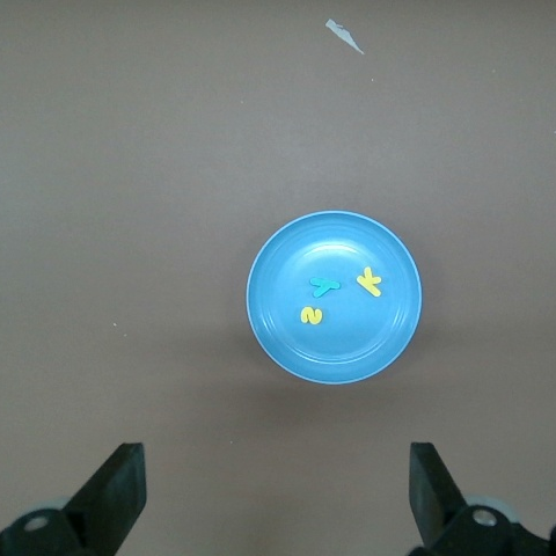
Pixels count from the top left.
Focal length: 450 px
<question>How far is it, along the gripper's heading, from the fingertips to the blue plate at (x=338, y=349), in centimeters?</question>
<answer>approximately 36.1 cm</answer>
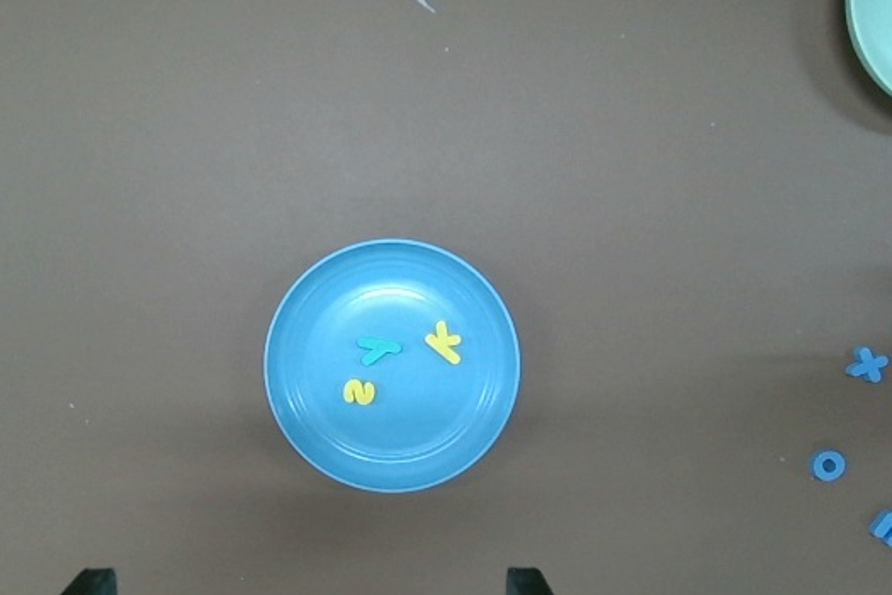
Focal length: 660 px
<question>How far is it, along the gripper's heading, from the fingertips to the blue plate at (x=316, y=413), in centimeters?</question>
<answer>approximately 36.2 cm</answer>
